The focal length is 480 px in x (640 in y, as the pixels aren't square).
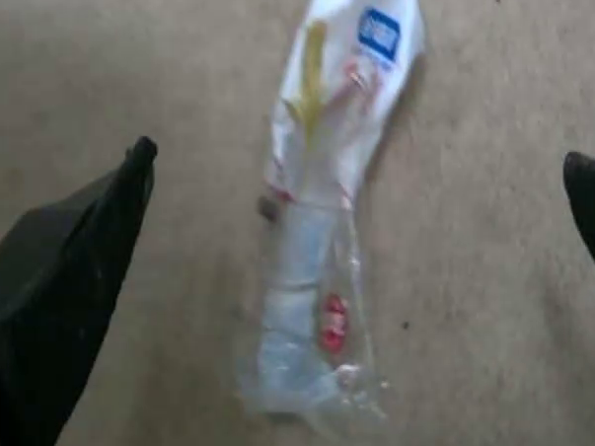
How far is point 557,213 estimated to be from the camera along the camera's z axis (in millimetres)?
149

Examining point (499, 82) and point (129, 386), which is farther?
point (499, 82)

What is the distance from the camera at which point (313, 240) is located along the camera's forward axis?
14.3 centimetres

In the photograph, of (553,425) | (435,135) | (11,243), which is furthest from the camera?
(435,135)

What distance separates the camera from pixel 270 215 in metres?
0.150

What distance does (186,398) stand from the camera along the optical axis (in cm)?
13.6

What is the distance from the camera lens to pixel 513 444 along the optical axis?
12.9 centimetres

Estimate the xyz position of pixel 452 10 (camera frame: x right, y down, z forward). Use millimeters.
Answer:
(59, -60, 176)

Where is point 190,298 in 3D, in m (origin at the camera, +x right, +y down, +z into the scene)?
(-0.031, 0.016, 0.144)

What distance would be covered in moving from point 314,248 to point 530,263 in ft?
0.217

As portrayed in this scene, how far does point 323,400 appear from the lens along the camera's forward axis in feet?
0.433

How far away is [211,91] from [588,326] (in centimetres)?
13.0

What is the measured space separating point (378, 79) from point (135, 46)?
0.085m

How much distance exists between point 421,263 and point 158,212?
8.1cm

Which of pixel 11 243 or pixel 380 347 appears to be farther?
pixel 380 347

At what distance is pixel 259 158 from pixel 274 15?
0.152ft

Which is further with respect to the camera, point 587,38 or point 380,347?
point 587,38

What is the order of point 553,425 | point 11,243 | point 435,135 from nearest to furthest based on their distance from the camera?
point 11,243, point 553,425, point 435,135

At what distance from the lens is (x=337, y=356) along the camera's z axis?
0.136 meters

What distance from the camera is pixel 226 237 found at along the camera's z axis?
149mm

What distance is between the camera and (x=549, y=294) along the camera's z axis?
5.56 inches

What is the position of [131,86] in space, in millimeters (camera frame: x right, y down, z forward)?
(-56, -35, 165)
